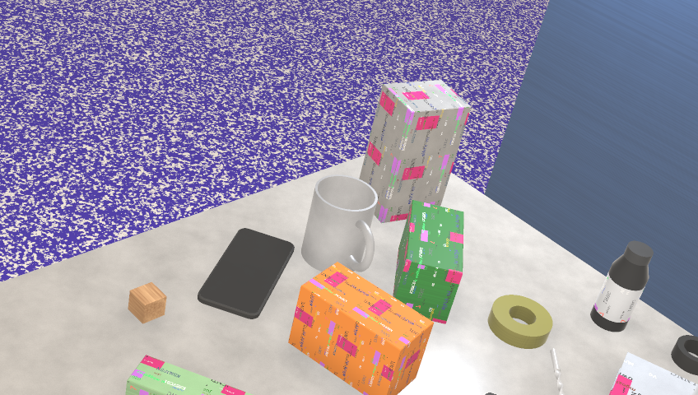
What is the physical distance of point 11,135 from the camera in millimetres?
2392

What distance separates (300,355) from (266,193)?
0.965ft

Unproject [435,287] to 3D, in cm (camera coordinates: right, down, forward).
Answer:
(9.6, 10.0, 107.6)

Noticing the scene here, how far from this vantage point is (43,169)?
90.68 inches

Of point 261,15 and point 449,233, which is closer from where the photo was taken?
point 449,233

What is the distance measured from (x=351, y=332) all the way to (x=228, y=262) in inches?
8.16

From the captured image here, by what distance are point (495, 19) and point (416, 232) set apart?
2.718 metres

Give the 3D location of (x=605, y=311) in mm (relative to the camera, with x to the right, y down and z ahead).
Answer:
(301, 134, 1145)

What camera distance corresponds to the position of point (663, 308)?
154.8 cm

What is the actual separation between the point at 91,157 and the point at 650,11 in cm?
144.7

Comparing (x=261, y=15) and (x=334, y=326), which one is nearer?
(x=334, y=326)

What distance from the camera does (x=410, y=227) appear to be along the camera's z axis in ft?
3.660

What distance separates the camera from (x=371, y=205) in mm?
1106

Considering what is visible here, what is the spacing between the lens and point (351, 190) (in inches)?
45.44

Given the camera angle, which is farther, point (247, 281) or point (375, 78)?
point (375, 78)

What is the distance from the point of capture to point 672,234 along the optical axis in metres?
1.501

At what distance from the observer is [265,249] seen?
1.135 m
